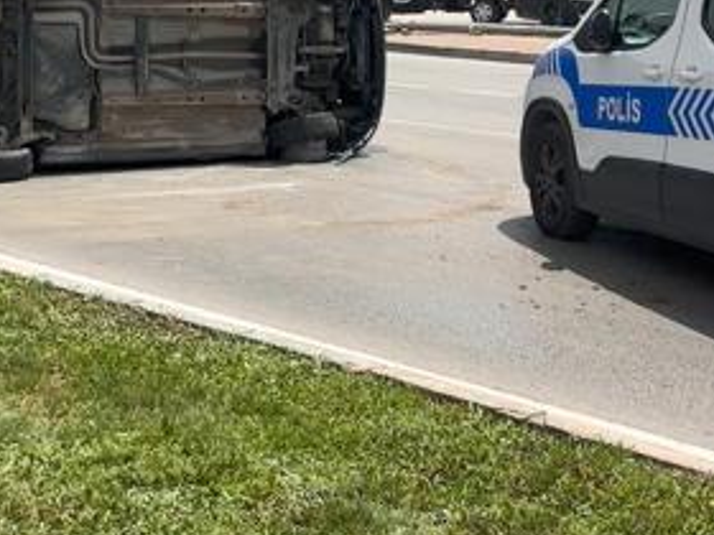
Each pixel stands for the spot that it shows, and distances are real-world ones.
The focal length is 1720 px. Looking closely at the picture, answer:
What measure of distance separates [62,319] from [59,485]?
7.15ft

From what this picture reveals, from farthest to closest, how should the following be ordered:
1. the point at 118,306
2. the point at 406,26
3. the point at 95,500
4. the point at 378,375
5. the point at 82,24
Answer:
the point at 406,26 → the point at 82,24 → the point at 118,306 → the point at 378,375 → the point at 95,500

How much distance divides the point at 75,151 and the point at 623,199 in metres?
4.83

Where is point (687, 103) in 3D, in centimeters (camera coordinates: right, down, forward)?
(156, -78, 804)

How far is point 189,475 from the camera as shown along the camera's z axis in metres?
4.97

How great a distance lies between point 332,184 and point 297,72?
1362 millimetres

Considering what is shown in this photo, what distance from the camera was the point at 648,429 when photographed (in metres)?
5.99

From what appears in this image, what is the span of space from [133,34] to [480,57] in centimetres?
1414

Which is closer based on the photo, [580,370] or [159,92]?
[580,370]

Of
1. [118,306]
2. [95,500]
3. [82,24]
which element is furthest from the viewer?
[82,24]

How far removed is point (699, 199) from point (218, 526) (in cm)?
403

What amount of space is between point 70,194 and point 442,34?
19319 mm

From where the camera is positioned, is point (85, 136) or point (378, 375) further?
point (85, 136)

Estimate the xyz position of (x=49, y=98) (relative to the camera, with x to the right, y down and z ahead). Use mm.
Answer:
(-2120, -1174, 11928)

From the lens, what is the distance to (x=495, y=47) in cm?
2643

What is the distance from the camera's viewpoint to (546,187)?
31.9 ft

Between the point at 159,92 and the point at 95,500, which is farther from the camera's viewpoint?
the point at 159,92

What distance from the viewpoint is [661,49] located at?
832cm

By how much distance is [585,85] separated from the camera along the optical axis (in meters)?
9.15

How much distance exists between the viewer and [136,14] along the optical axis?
11.9 meters

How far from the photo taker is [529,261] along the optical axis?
916 cm

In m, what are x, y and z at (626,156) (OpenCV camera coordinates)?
(1.37, -0.56, 8.70)

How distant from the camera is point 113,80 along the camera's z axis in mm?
12081
